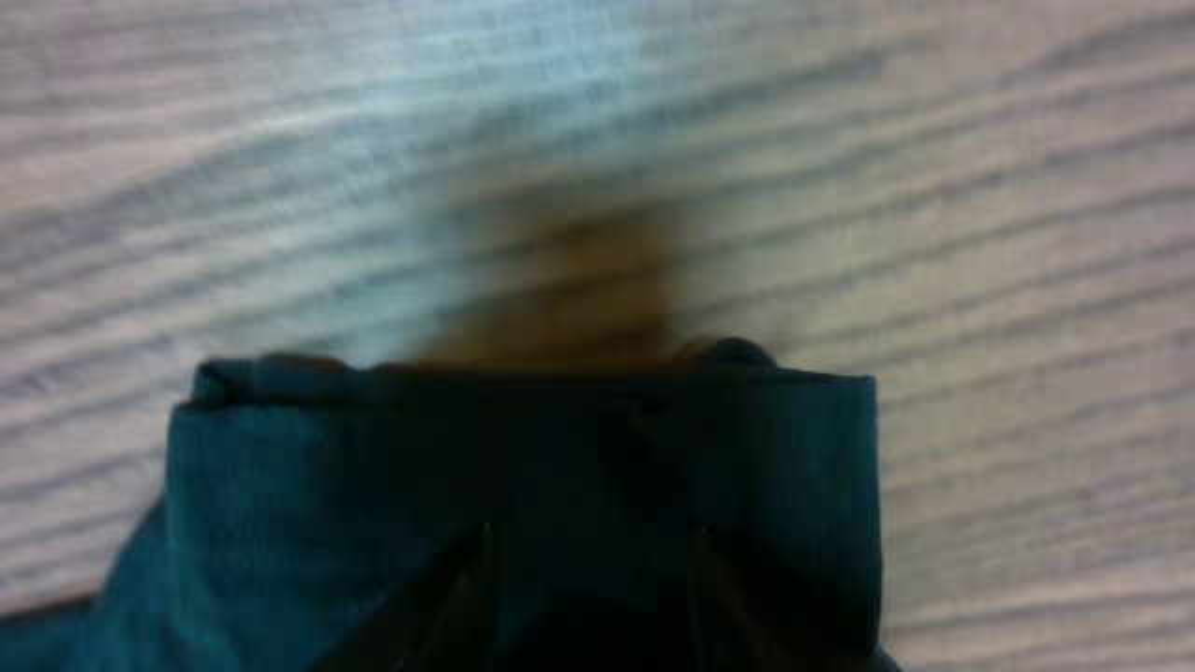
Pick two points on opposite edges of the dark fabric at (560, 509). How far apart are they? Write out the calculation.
True span ≈ 13.5 cm
Endpoints: (141, 524), (877, 499)
Apparent span = √((877 - 141)² + (524 - 499)²) = 736 px
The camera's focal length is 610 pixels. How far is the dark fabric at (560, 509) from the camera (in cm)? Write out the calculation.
Depth = focal length · true span / apparent span = 610 · 13.5 / 736 = 11.2 cm
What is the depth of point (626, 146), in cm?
10.9
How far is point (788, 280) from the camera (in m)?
0.116
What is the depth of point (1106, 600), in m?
0.137
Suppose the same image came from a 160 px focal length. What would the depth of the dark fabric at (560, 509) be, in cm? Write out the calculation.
Depth = focal length · true span / apparent span = 160 · 13.5 / 736 = 2.9 cm
